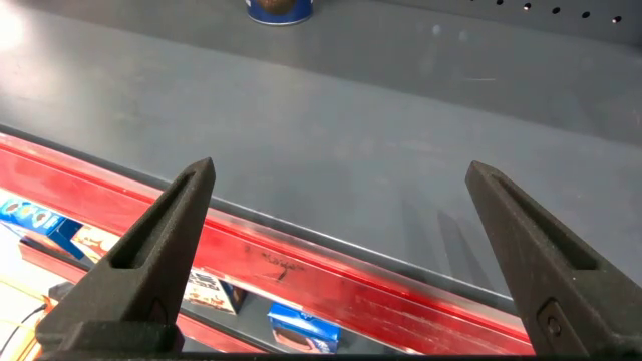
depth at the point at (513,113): 23.6 centimeters
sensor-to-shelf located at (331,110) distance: 23.3 centimeters
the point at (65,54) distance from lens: 27.2 centimeters
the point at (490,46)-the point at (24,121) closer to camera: The point at (24,121)
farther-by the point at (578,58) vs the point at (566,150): 6.6 centimeters
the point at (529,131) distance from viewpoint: 22.6 centimeters
